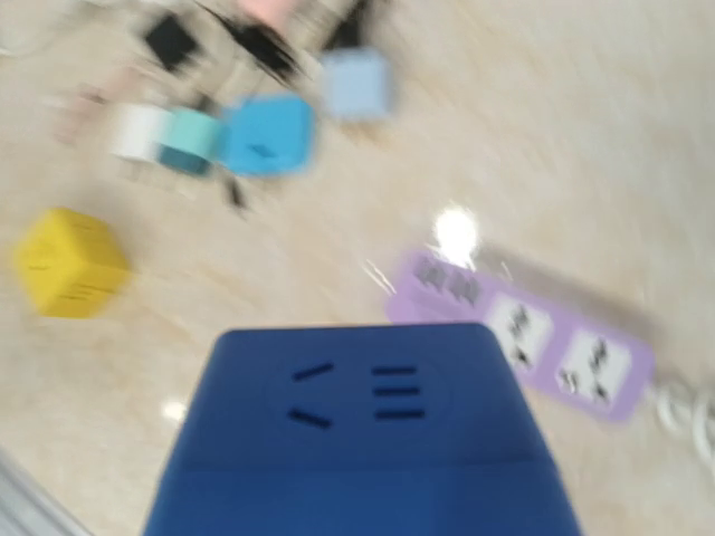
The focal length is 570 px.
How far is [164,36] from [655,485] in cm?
49.1

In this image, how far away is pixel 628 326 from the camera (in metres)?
0.333

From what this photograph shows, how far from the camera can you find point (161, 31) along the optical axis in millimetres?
450

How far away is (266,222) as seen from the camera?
0.411m

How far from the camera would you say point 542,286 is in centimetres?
35.2

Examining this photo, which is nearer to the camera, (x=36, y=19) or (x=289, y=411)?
(x=289, y=411)

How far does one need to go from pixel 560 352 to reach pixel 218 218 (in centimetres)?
26.0

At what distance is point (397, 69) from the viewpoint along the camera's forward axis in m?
0.404

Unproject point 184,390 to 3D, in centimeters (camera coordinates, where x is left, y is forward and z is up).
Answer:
(12.3, 40.6, -9.0)

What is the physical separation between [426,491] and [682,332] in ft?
1.049

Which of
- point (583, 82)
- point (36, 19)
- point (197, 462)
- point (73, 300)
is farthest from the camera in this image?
point (36, 19)

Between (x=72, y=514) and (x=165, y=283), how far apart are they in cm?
21.0

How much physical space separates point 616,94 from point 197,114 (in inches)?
11.91

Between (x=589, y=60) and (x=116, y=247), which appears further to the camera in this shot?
(x=116, y=247)

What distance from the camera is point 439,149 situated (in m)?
0.385

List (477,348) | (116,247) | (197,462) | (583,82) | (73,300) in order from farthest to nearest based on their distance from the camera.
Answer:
(116,247), (73,300), (583,82), (477,348), (197,462)

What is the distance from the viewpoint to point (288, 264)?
40.1 centimetres

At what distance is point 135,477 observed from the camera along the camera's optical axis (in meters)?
0.408

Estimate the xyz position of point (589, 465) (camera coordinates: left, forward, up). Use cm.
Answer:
(-14.7, 32.7, -12.2)

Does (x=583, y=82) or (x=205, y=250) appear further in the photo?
(x=205, y=250)

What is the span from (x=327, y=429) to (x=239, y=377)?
0.83 inches

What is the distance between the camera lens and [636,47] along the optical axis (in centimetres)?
35.9

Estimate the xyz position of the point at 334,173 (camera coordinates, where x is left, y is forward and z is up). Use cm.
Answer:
(1.2, 40.3, 6.7)
